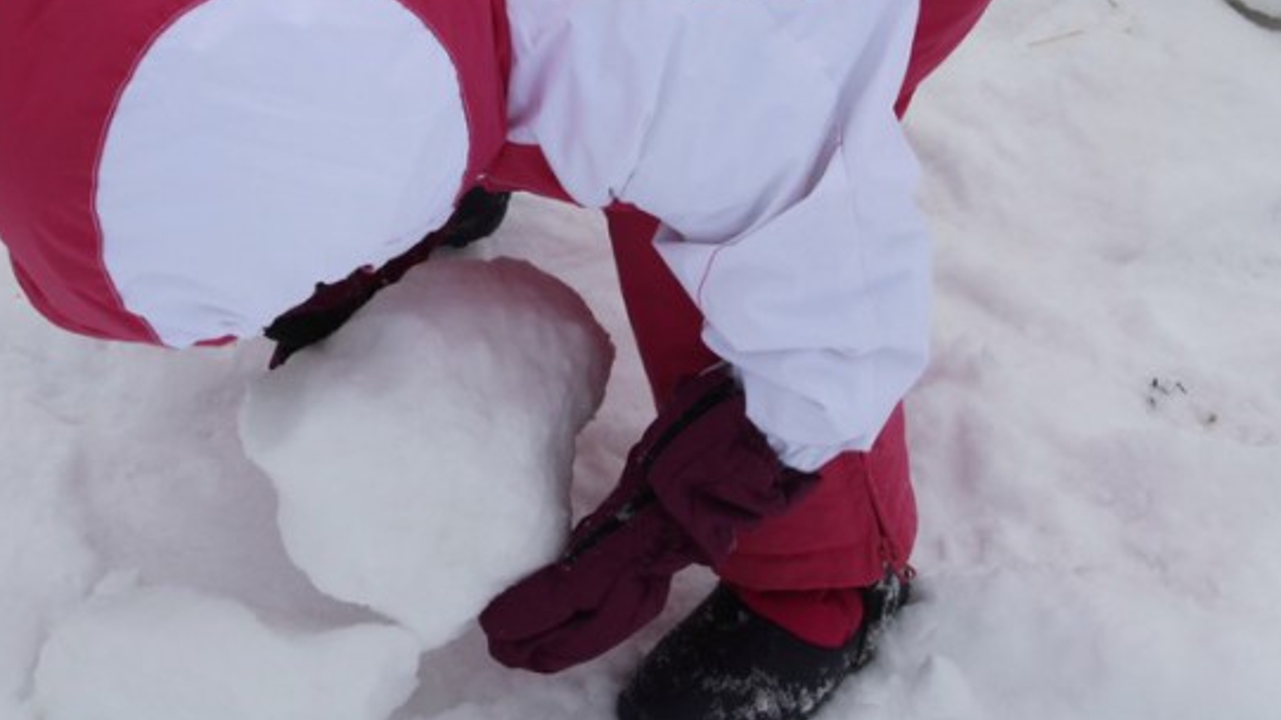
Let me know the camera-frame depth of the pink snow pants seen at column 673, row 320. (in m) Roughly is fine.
Depth: 1.51 meters.
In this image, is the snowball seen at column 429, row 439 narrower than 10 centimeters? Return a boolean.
False
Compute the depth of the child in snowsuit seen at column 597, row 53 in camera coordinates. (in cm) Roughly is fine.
Approximately 127 centimeters.
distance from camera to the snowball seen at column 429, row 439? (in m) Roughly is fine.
The snowball seen at column 429, row 439 sits about 1.42 meters away.
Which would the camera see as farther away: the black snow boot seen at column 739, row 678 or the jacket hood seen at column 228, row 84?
The black snow boot is further.
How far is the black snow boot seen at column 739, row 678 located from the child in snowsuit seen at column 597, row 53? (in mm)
They're about 421 millimeters apart.
